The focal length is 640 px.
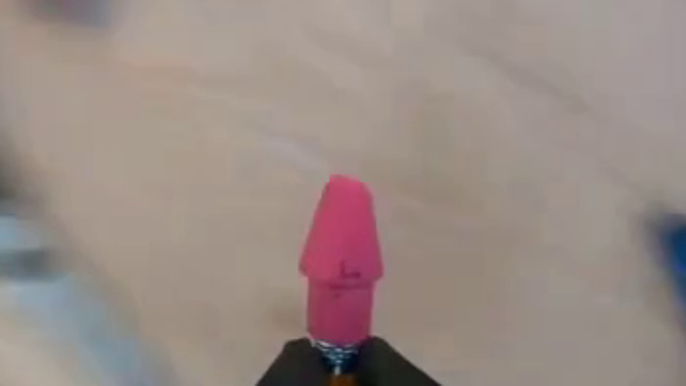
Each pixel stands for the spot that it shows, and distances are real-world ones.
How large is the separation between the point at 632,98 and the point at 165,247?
12.4 centimetres

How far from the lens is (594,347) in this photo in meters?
0.165

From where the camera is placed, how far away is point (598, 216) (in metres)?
0.163

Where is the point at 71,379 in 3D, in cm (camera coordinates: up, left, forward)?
(-5.5, 8.1, 17.7)

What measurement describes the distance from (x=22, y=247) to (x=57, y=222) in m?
0.013

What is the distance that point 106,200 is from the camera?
0.569ft

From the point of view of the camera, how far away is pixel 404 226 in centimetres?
16.7

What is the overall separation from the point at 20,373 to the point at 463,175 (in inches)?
5.54

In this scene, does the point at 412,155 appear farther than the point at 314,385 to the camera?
Yes

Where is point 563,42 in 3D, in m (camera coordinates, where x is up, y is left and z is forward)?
(0.035, -0.052, 0.162)

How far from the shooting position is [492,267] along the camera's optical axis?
0.544ft

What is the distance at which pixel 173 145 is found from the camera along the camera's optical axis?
171mm

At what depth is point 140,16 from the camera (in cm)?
17.0

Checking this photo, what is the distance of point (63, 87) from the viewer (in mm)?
173

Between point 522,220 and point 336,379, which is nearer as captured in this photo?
point 336,379

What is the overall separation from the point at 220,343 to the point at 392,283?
0.167ft

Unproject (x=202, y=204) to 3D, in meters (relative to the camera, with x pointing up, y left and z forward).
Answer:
(-0.003, 0.039, 0.171)

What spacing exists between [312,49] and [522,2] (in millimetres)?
51

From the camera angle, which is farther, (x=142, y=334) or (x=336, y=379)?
(x=142, y=334)

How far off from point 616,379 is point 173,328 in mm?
118

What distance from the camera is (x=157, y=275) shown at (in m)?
0.173
